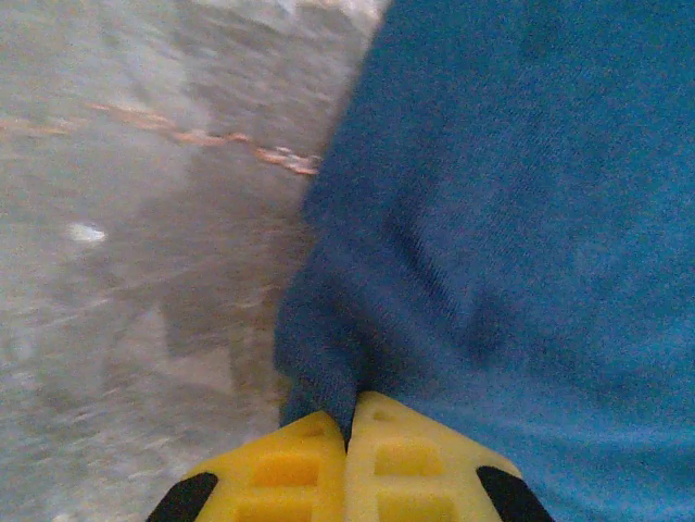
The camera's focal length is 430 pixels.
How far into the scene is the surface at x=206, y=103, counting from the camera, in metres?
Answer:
~0.071 m.
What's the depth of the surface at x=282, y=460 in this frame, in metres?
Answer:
~0.069 m.
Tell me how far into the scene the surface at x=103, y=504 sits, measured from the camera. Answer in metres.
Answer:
~0.101 m.
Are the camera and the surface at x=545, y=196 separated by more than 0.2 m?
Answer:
Nope.
